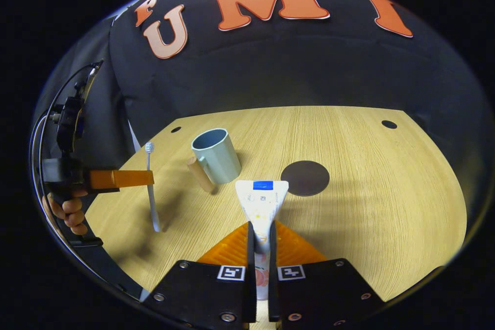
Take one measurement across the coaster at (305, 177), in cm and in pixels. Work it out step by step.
Physical size ~ 9.6 cm
Edges: (280, 178), (329, 178)
Size in the image = 329 - 280 = 49 px
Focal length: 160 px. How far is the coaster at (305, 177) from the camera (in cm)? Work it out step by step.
Distance = focal length * physical size / size in the image = 160 * 9.6 / 49 = 31.3 cm
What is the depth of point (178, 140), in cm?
56.4
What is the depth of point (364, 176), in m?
0.260
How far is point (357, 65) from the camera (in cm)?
37.2
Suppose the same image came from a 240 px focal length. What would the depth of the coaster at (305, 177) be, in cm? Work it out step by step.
Distance = focal length * physical size / size in the image = 240 * 9.6 / 49 = 47.0 cm
